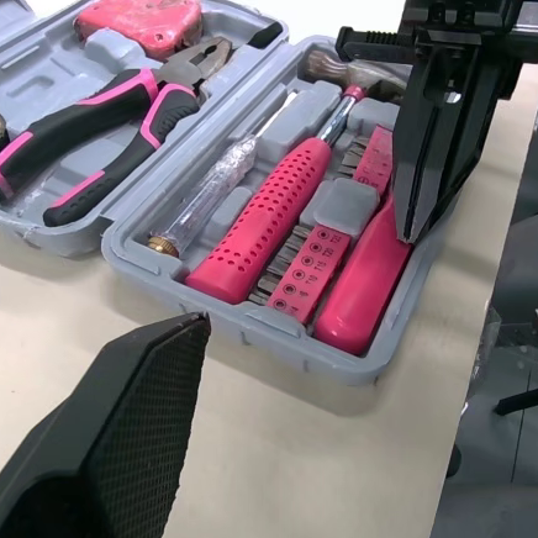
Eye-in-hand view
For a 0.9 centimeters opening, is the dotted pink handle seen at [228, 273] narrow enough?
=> No.
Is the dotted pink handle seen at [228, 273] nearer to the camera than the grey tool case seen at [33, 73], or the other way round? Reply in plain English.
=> Comparing the grey tool case seen at [33, 73] and the dotted pink handle seen at [228, 273], the smaller distance from the camera belongs to the dotted pink handle.
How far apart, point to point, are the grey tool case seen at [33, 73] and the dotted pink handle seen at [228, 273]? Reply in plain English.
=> The actual distance between the grey tool case seen at [33, 73] and the dotted pink handle seen at [228, 273] is close to 6.9 inches.
